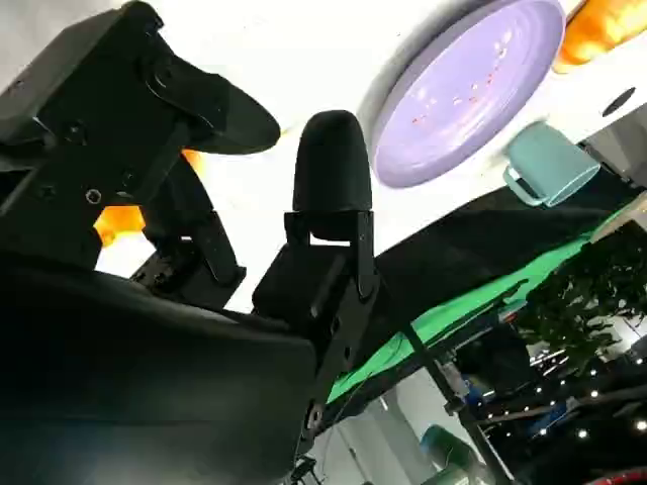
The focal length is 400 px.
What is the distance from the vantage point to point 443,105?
363mm

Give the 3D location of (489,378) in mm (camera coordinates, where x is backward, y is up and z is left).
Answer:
(-2835, -954, -1195)

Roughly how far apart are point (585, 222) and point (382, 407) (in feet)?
3.442

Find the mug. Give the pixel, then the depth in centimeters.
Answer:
(546, 167), 50.4 centimeters

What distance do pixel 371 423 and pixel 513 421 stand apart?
5.021m

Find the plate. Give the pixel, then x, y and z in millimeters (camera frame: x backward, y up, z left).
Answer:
(465, 91), at (-364, 144, -131)

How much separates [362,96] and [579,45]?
0.226 meters

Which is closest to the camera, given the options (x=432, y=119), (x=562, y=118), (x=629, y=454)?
(x=432, y=119)

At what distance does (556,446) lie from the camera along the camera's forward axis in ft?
17.157

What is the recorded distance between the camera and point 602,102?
0.597 m

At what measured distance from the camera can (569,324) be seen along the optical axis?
135.68 inches

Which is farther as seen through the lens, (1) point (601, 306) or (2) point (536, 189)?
(1) point (601, 306)

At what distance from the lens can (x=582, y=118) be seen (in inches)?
24.02

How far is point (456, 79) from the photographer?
341 mm

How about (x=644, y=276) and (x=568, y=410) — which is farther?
(x=568, y=410)

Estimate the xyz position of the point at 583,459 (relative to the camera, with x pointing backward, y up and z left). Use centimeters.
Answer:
(-502.9, -274.1, -333.6)

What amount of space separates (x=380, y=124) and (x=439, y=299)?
0.644 meters

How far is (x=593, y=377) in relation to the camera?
503.3 centimetres

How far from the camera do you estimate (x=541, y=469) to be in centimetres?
526.7
